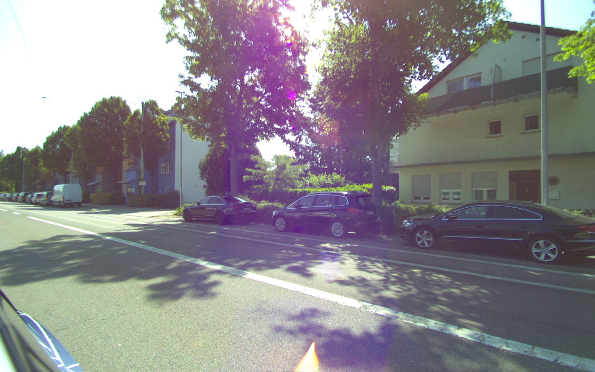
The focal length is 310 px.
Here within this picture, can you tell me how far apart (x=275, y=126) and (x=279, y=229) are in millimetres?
9361

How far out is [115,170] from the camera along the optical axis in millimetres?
40248

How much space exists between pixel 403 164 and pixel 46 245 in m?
18.8

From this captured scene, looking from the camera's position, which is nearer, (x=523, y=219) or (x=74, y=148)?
(x=523, y=219)

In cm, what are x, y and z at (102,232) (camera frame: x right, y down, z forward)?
(-702, 171, 1141)

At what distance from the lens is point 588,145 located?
45.1 feet

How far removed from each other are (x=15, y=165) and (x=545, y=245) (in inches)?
3701

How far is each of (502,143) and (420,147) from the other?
4.49 m

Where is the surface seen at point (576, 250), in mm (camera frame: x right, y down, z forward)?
(6261, 1393, 6818)

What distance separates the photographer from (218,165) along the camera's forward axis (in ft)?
82.7

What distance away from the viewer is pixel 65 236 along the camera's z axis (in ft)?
33.6

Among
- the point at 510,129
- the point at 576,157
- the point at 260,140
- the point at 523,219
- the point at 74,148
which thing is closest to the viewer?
the point at 523,219

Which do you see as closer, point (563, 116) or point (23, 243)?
point (23, 243)

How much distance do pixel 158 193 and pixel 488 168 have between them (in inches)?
1322

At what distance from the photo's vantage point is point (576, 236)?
22.0ft

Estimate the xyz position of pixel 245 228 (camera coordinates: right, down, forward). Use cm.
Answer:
(-215, 193, 1399)

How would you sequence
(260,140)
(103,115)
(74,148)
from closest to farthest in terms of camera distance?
(260,140), (103,115), (74,148)

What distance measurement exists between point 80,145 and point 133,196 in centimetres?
1296

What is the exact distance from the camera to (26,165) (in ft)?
213

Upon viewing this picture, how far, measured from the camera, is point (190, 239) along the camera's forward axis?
10.0 metres

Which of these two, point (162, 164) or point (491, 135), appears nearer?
point (491, 135)

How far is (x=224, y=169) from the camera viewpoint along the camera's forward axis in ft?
82.1

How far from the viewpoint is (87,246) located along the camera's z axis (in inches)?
324
